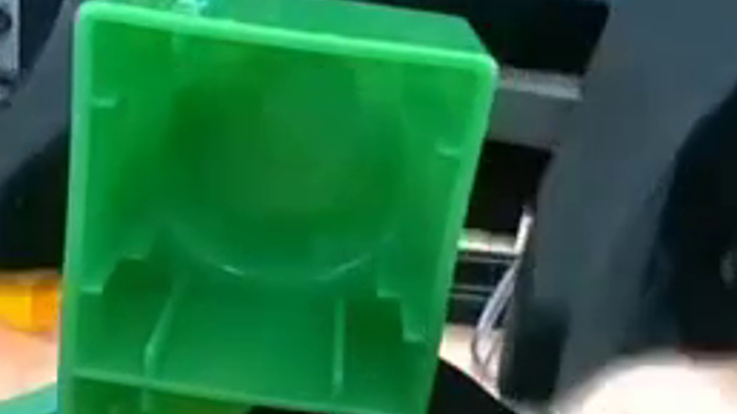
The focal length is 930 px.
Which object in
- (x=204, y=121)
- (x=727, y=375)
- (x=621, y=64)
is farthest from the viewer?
(x=727, y=375)

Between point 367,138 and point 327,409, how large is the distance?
0.077 feet

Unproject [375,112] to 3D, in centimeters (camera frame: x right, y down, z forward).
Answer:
(0.0, -0.8, 7.9)

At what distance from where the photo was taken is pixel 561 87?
151mm

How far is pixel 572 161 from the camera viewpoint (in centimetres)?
9.6

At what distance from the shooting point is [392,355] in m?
0.083

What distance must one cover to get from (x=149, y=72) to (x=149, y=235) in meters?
0.015

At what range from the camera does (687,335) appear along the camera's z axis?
0.139 m

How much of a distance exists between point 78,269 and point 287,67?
0.025 meters

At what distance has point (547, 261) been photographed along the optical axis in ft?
0.270

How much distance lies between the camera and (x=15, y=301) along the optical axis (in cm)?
49.9

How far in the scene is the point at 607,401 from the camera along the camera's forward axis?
1.859 feet

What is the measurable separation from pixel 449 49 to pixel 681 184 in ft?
0.218

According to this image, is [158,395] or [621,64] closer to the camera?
[158,395]

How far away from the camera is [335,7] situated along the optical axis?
0.087m

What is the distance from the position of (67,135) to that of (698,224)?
3.46 inches

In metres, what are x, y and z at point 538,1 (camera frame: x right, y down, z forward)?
(0.026, -0.033, 0.151)

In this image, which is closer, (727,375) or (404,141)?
(404,141)

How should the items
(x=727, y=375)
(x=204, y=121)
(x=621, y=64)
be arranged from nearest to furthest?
(x=204, y=121)
(x=621, y=64)
(x=727, y=375)

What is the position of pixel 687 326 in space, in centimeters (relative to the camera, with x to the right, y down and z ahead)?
(4.5, 1.7, 13.9)

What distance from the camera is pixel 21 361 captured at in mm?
479

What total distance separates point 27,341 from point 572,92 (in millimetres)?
421
